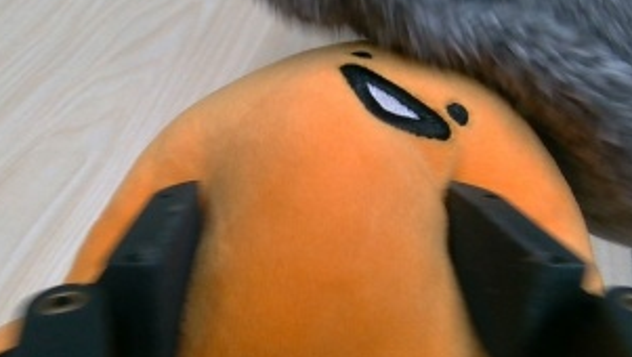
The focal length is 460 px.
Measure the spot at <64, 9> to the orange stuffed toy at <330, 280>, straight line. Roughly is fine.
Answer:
It's about 0.26 metres.
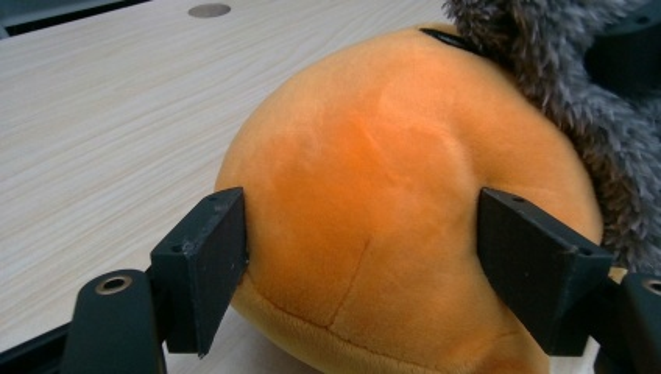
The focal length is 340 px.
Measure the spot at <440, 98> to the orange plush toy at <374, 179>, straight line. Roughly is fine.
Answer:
It's about 0.03 metres.
